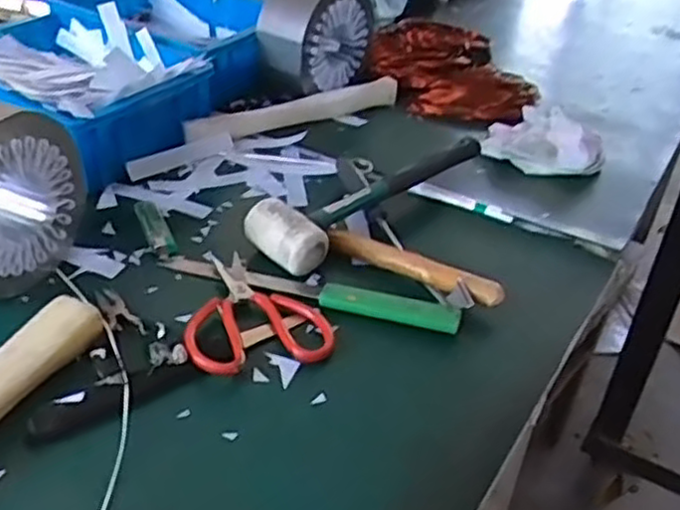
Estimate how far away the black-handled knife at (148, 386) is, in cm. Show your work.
Opposite edges: (27, 432), (298, 316)
True size parallel to the image plane: about 21.9 cm
Size in pixels = sqrt((298 - 27)^2 + (432 - 316)^2) = 295 px
Focal length: about 740 px
Distance = focal length * true size / size in pixels = 740 * 21.9 / 295 = 54.9 cm
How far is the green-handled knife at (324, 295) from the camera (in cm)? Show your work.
Opposite edges: (161, 261), (461, 322)
True size parallel to the image plane: about 26.0 cm
Size in pixels = sqrt((461 - 161)^2 + (322 - 261)^2) = 306 px
Distance = focal length * true size / size in pixels = 740 * 26.0 / 306 = 62.9 cm
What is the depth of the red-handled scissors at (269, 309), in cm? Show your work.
Opposite edges: (206, 302), (323, 361)
True size parallel to the image plane: about 10.7 cm
Size in pixels = sqrt((323 - 206)^2 + (361 - 302)^2) = 131 px
Distance = focal length * true size / size in pixels = 740 * 10.7 / 131 = 60.4 cm
